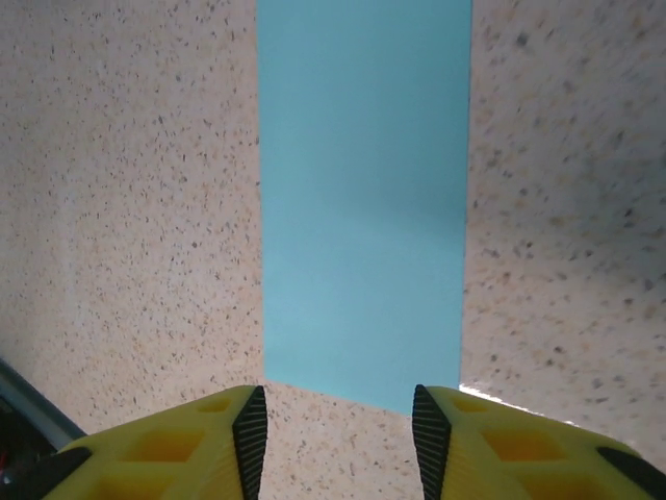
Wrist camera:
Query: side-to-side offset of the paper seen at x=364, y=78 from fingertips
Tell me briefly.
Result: Probably 1.0 cm right.
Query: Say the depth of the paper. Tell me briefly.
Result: It's about 15.9 cm away.
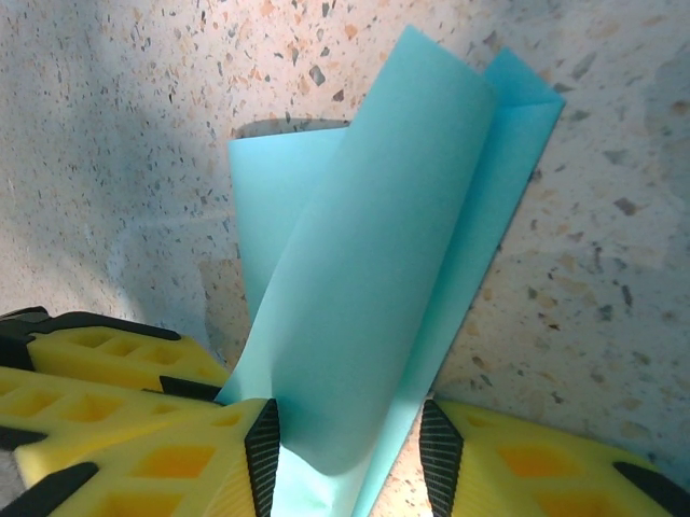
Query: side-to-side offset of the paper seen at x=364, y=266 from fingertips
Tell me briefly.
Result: Probably 0.2 cm right.
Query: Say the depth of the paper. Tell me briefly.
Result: It's about 7.8 cm away.
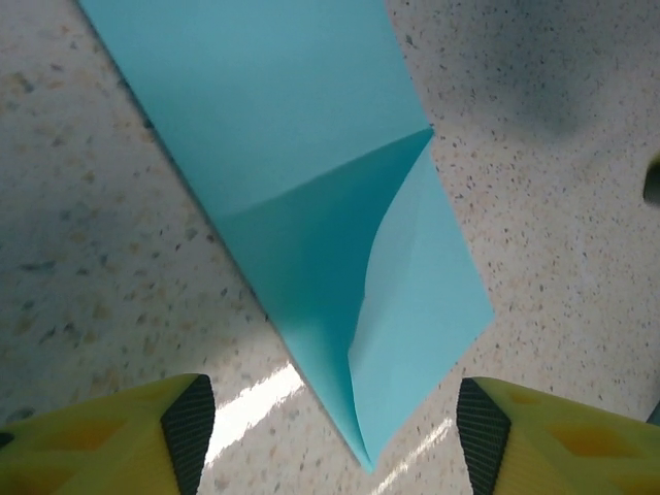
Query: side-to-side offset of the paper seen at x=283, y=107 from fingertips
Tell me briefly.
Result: Probably 1.8 cm left.
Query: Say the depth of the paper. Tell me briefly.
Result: It's about 13.1 cm away.
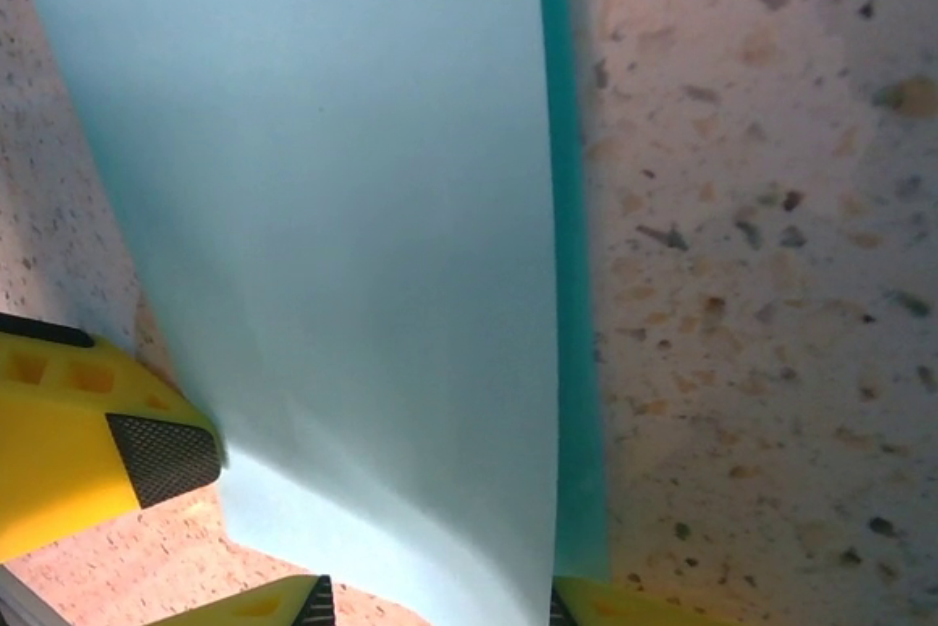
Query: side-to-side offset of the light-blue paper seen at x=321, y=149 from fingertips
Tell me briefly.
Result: Probably 1.6 cm left.
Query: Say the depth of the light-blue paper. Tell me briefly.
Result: It's about 8.9 cm away.
